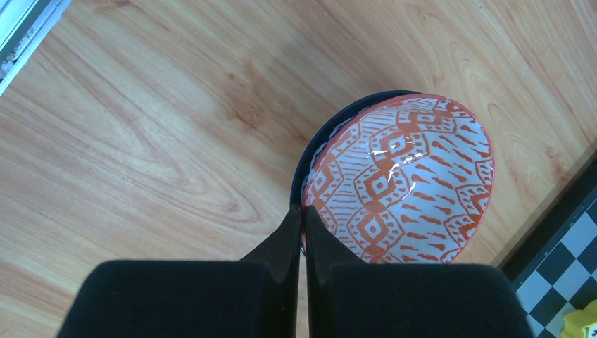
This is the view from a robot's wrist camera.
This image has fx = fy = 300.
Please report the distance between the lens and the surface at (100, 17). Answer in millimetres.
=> 162
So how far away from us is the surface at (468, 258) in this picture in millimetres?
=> 282
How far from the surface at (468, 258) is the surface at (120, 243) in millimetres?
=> 288
